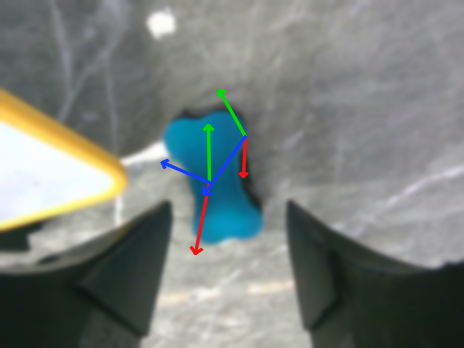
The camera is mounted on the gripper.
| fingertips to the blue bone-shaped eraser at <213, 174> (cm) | 2.1 |
